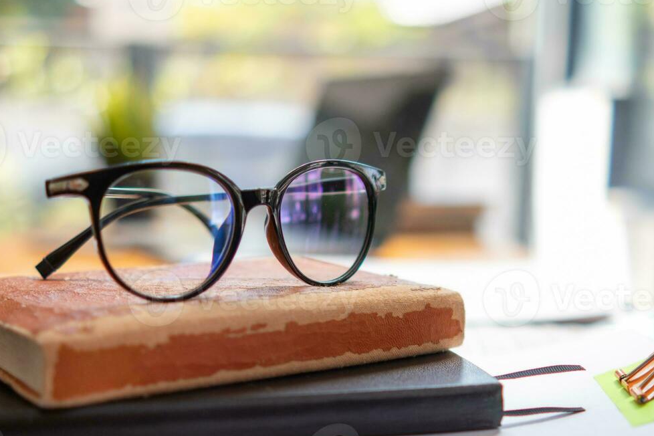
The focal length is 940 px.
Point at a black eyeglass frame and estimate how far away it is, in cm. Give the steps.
Position in the image: (239, 198)
Edge pixels: (47, 195), (374, 210)
Apparent size = sqrt((374 - 47)**2 + (210 - 195)**2) = 327 px
Real size ~ 12.2 cm
Depth = focal length * real size / apparent size = 940 * 12.2 / 327 = 35.1 cm
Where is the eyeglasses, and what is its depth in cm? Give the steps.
Position in the image: (218, 219)
Edge pixels: (35, 266), (374, 219)
Apparent size = sqrt((374 - 35)**2 + (266 - 219)**2) = 342 px
Real size ~ 14.1 cm
Depth = focal length * real size / apparent size = 940 * 14.1 / 342 = 38.8 cm
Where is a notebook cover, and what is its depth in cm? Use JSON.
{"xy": [200, 329], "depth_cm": 28.9}
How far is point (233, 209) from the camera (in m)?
0.345
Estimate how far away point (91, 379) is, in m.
0.275
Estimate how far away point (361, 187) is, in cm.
39.4
